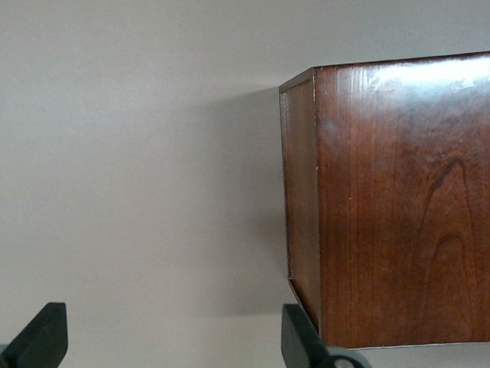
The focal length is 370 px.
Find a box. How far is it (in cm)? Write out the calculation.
Position in the image: (402, 200)
Opposite edges: (387, 62), (400, 343)
Size in pixels = √((400 - 387)² + (343 - 62)²) = 281 px
Actual size ≈ 33.4 cm
Depth = focal length × actual size / size in pixels = 370 × 33.4 / 281 = 44.0 cm
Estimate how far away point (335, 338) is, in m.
0.447
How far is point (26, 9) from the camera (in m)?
0.603
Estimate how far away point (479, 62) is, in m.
0.393
